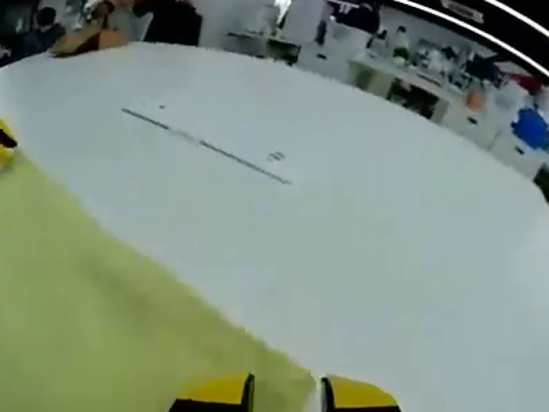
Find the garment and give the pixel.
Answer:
(33, 326)

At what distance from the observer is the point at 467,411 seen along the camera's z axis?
11.5cm

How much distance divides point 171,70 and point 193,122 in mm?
364

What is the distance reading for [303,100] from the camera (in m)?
0.53

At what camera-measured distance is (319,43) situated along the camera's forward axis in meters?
2.07

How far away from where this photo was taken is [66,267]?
0.484 ft

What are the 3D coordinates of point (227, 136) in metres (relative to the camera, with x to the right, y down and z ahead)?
(-0.055, -0.083, 0.337)

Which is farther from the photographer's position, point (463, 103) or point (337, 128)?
point (463, 103)

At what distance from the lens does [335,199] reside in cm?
26.7

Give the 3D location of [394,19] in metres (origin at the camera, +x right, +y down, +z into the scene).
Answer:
(2.505, -4.137, 5.004)

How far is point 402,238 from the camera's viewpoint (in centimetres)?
24.0

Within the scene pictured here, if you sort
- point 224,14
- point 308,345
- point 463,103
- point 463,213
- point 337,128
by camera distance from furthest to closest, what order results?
1. point 224,14
2. point 463,103
3. point 337,128
4. point 463,213
5. point 308,345

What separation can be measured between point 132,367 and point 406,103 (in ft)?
16.21

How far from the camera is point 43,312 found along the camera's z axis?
4.68 inches

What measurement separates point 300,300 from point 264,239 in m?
0.06

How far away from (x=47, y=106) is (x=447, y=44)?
6.65m

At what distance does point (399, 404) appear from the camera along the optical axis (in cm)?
12.0

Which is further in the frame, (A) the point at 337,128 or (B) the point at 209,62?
(B) the point at 209,62
